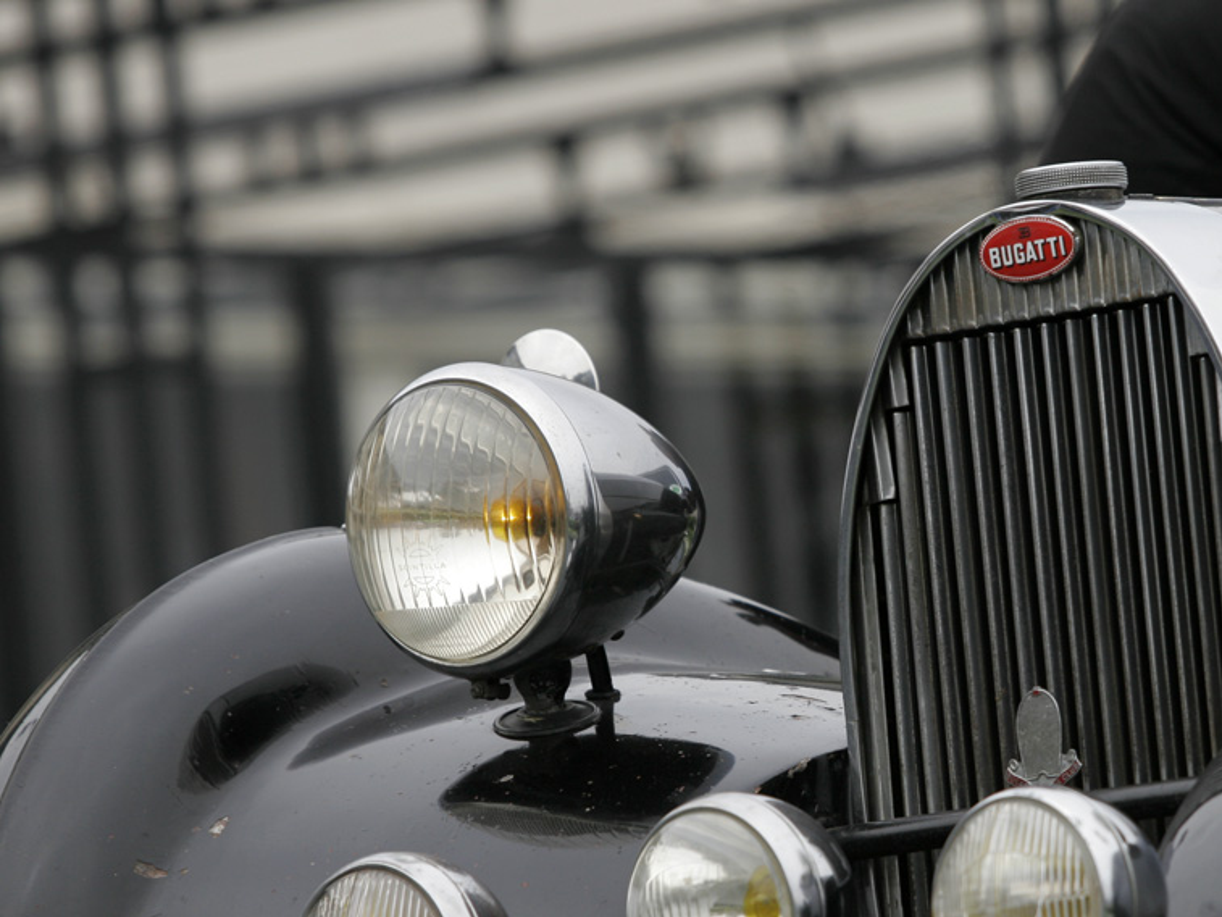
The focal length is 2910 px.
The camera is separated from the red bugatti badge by 2.37 metres.
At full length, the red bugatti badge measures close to 0.08 metres.
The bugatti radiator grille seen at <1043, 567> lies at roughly 2.36 metres from the camera.
